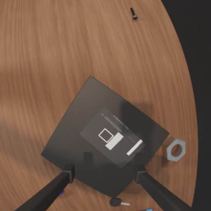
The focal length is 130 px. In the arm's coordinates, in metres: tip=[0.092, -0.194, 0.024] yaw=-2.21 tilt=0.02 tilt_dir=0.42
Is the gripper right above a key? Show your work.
Key: at (117, 202)
Going straight down, the gripper lands at: (104, 150)
Error right in the image: about 0.030 m
Error up in the image: about -0.130 m
Image right, in the arm's axes = (cos(yaw), sin(yaw)) = (cos(-2.21), sin(-2.21)) = (-0.597, -0.803)
Image up, in the arm's axes = (-sin(yaw), cos(yaw)) = (0.803, -0.597)
Move = error right * image right + error up * image up = 0.030 * (-0.597, -0.803) + (-0.130) * (0.803, -0.597) = (-0.122, 0.054) m
New position = tip + move = (0.092, -0.194) + (-0.122, 0.054) = (-0.030, -0.140) m
Distance to move = sqrt((-0.122)^2 + 0.054^2) = 0.133 m
Lined up (within 0.02 m)? 0.133 >= 0.02, so no
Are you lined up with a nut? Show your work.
Nut: at (178, 150)
Going straight down, the gripper lands at: (104, 150)
Error right in the image: about 0.138 m
Error up in the image: about -0.012 m
Image right, in the arm's axes = (cos(yaw), sin(yaw)) = (cos(-2.21), sin(-2.21)) = (-0.597, -0.803)
Image up, in the arm's axes = (-sin(yaw), cos(yaw)) = (0.803, -0.597)
Move = error right * image right + error up * image up = 0.138 * (-0.597, -0.803) + (-0.012) * (0.803, -0.597) = (-0.092, -0.104) m
New position = tip + move = (0.092, -0.194) + (-0.092, -0.104) = (0.000, -0.298) m
Distance to move = sqrt((-0.092)^2 + (-0.104)^2) = 0.139 m
Lined up (within 0.02 m)? 0.139 >= 0.02, so no
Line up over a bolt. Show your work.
Bolt: at (133, 14)
Going straight down, the gripper lands at: (104, 150)
Error right in the image: about 0.052 m
Error up in the image: about 0.234 m
Image right, in the arm's axes = (cos(yaw), sin(yaw)) = (cos(-2.21), sin(-2.21)) = (-0.597, -0.803)
Image up, in the arm's axes = (-sin(yaw), cos(yaw)) = (0.803, -0.597)
Move = error right * image right + error up * image up = 0.052 * (-0.597, -0.803) + 0.234 * (0.803, -0.597) = (0.157, -0.181) m
New position = tip + move = (0.092, -0.194) + (0.157, -0.181) = (0.249, -0.375) m
Distance to move = sqrt(0.157^2 + (-0.181)^2) = 0.240 m
Already lined up (within 0.02 m)? 0.240 >= 0.02, so no
